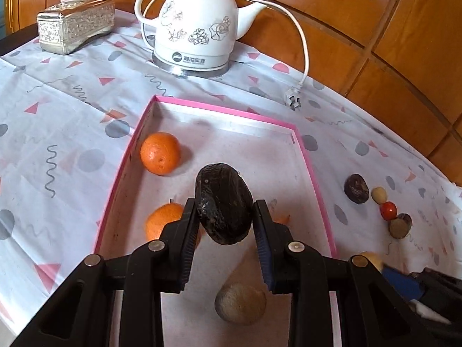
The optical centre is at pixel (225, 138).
Operator: Measured from the camera, what are the coordinates of the white kettle along x right, y down, z forward? Please use inches.
Robot: (-1.6, -7.6, 11.6)
